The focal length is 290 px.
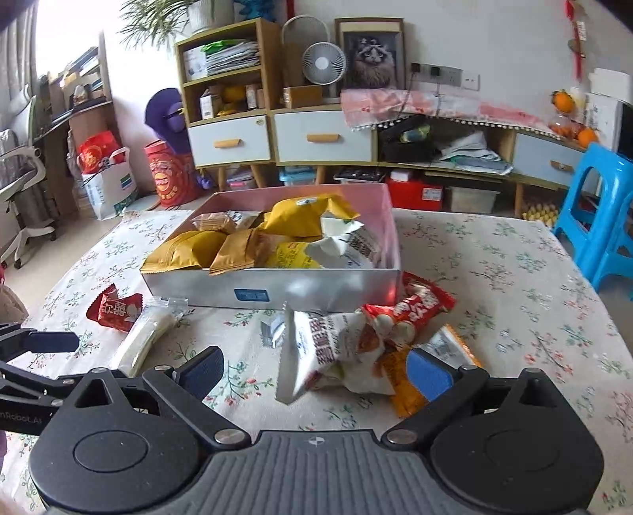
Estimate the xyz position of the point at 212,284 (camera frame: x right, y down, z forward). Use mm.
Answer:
(-96, 3, 256)

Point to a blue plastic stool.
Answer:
(601, 222)

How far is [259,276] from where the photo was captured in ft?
0.794

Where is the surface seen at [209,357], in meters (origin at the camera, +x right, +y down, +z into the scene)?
(-0.044, 0.031, 0.110)

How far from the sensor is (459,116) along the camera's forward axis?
2.762ft

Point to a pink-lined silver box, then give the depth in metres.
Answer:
(317,287), 0.240 metres

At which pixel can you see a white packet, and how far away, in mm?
[317,349], 174 mm

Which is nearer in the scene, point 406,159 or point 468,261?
point 468,261

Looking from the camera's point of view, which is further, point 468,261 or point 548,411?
point 468,261

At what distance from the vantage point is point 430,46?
2.906ft

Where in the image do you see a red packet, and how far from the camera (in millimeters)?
(117, 309), 243 millimeters

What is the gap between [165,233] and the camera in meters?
0.424

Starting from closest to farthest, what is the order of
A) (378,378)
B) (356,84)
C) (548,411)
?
(548,411) < (378,378) < (356,84)

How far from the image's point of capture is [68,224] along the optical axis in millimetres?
1483

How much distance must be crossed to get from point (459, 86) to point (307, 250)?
4.116 ft

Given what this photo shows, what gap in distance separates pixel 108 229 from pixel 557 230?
6.992 ft

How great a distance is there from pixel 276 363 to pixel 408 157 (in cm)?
98.1

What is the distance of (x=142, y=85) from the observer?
3.807ft

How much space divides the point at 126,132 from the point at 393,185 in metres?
1.605

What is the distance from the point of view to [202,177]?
1260mm

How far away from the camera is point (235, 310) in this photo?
27.4cm
